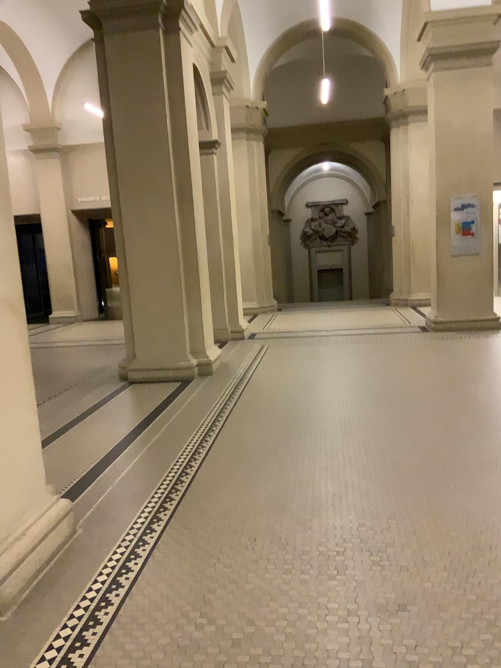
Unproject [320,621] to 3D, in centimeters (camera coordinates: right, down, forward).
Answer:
(28, 114, 216)

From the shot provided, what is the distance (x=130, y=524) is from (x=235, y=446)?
1.24 meters

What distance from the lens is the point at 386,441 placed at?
158 inches

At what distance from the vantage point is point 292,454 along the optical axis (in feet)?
12.8

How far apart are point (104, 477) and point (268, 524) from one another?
1.28m

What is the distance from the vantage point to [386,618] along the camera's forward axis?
2.15m

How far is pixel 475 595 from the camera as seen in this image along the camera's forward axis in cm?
225

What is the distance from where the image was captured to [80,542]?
287 centimetres

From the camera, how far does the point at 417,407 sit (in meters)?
4.73

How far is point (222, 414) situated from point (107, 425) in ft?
3.23

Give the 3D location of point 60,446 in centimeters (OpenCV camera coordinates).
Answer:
(-147, 93, 431)

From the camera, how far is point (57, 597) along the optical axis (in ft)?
7.89

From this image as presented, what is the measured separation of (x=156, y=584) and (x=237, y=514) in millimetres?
704

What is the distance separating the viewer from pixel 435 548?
8.54 ft

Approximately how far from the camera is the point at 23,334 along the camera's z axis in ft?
8.99

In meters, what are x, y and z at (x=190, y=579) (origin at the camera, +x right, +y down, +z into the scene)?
(-0.26, 1.13, 2.48)

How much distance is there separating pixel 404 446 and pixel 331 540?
4.50 ft
